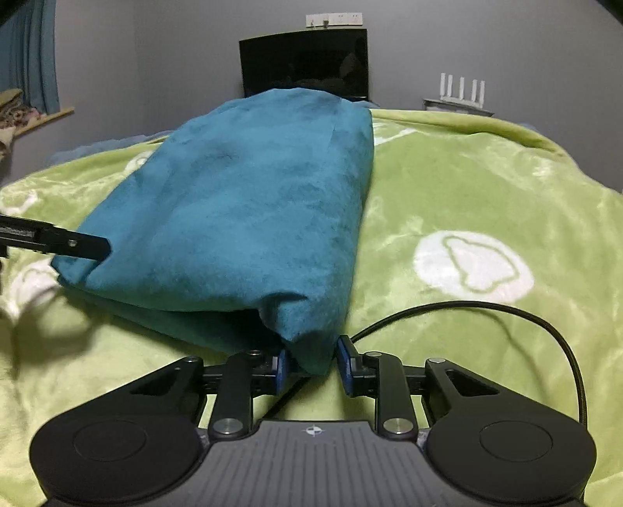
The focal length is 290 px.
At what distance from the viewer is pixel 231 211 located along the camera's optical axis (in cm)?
17.4

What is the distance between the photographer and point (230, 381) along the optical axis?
7.6 centimetres

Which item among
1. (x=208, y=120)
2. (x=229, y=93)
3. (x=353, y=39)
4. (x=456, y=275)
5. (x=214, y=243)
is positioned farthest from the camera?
(x=229, y=93)

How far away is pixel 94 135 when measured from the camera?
1.453 meters

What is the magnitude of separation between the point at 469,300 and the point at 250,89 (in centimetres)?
186.7

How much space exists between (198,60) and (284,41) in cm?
72.7

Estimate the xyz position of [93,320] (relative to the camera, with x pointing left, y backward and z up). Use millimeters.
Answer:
(203, -203, -44)

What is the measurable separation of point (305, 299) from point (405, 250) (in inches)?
4.57

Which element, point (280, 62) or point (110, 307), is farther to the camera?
point (280, 62)

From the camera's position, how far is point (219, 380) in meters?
0.084

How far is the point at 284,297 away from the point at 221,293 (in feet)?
0.109

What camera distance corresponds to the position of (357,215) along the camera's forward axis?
0.687ft

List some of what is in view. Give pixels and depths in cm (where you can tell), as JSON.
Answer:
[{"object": "black cable", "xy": [507, 309]}, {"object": "green blanket", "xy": [487, 195], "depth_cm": 28.7}]

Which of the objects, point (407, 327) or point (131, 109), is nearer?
point (407, 327)

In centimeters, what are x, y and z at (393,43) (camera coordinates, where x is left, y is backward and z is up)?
(-44.5, -126.5, 133.2)

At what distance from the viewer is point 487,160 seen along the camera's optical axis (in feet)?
1.203

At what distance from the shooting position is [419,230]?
0.238m

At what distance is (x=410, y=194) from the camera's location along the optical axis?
282mm
